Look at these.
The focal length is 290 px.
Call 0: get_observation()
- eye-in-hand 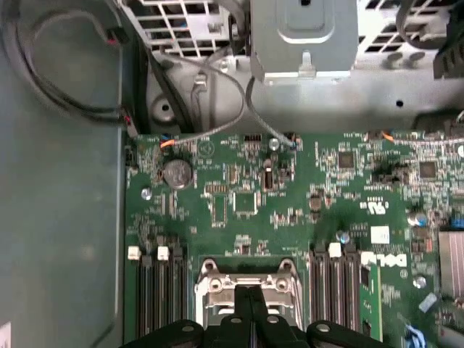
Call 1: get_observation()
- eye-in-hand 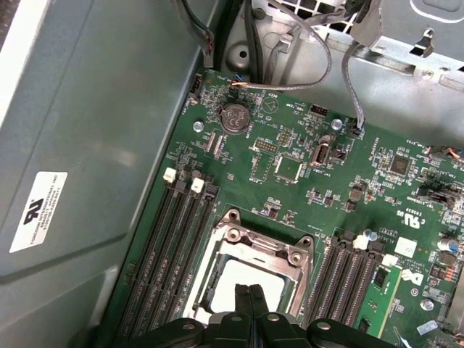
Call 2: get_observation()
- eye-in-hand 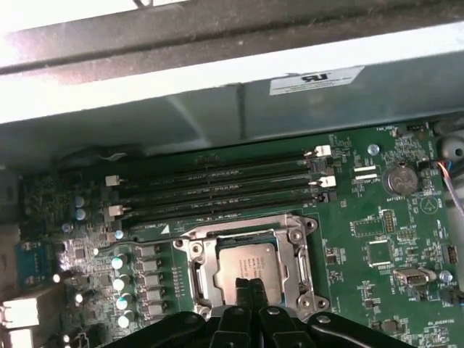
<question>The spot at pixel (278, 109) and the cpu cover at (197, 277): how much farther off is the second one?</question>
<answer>69 mm</answer>
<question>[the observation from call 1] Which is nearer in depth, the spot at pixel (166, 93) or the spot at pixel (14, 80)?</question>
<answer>the spot at pixel (14, 80)</answer>
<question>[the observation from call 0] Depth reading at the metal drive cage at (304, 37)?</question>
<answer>130 mm</answer>
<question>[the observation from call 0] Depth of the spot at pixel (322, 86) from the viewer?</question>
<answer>226 mm</answer>
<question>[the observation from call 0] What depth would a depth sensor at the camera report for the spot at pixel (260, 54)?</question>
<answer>131 mm</answer>
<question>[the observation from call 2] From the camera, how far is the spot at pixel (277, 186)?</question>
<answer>202 mm</answer>
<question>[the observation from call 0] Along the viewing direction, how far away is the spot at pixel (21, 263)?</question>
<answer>117 mm</answer>
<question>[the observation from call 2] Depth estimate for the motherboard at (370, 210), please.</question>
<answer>201 mm</answer>
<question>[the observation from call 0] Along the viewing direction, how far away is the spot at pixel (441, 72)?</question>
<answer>160 mm</answer>
